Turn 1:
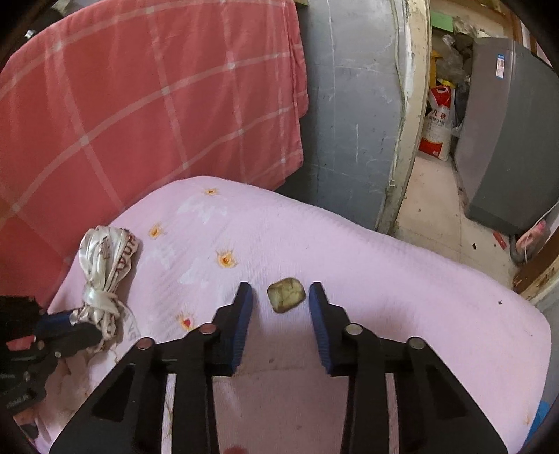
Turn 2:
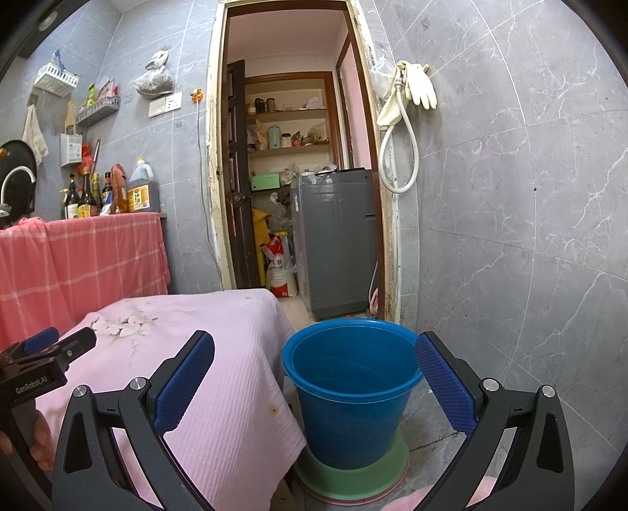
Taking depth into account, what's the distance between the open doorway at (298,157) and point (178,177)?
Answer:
58.9 inches
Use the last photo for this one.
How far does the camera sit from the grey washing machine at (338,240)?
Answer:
52.8 inches
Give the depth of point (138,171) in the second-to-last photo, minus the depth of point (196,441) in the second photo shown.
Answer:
1.7 inches
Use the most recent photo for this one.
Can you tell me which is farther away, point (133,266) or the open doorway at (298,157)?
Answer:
The open doorway at (298,157)
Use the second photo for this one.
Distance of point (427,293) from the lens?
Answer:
37.0 inches
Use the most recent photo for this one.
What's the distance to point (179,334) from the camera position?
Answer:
12.9 inches
